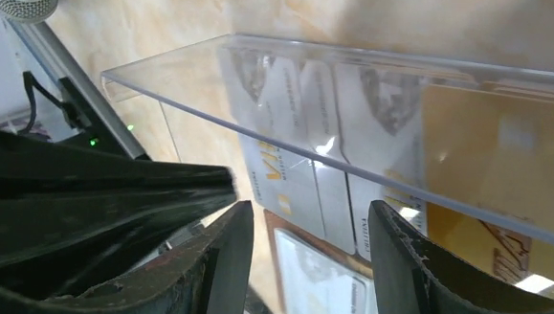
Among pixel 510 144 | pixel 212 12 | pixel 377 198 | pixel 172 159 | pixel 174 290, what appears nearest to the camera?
pixel 174 290

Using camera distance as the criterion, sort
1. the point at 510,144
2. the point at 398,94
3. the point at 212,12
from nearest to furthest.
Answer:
1. the point at 510,144
2. the point at 398,94
3. the point at 212,12

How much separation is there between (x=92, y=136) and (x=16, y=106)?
0.390 meters

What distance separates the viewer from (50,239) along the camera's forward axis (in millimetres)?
123

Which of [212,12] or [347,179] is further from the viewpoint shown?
[212,12]

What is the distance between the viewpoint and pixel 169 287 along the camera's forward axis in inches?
2.99

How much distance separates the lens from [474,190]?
11.5 cm

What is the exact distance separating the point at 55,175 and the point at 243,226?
0.060 m

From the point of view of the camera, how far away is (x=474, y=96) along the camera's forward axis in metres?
0.109

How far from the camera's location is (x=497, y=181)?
109 millimetres

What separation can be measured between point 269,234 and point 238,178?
4.7 cm

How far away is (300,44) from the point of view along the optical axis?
0.547ft

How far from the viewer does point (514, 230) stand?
108mm

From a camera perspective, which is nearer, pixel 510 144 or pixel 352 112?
pixel 510 144

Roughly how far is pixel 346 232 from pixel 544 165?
0.093 metres

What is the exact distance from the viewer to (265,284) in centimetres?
31.7

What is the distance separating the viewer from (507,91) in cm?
10.3

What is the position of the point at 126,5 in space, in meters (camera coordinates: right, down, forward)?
(-0.099, -0.101, 0.284)

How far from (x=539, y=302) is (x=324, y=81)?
107mm

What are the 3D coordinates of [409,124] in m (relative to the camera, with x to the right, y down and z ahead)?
(0.042, -0.010, 0.127)

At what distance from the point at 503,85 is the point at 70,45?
0.439 meters

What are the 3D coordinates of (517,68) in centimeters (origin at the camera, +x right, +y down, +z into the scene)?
(6.4, -2.4, 10.4)

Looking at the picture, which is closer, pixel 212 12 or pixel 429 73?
pixel 429 73
